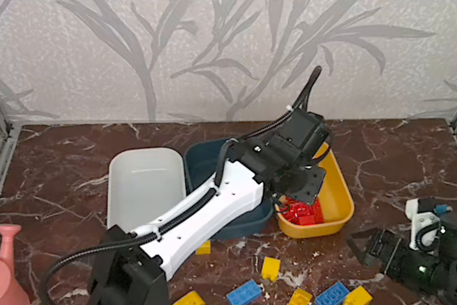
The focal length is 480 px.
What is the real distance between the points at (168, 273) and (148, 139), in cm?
68.6
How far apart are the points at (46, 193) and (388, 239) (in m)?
0.746
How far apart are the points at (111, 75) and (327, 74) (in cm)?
52.6
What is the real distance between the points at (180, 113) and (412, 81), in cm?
58.7
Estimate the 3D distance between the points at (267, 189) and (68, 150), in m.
0.694
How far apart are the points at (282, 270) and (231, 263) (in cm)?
10.5
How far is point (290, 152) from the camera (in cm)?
68.4
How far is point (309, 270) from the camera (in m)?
0.972
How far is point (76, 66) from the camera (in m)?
1.140
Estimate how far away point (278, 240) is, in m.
1.018
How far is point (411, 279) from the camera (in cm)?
72.3
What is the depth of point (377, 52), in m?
1.120
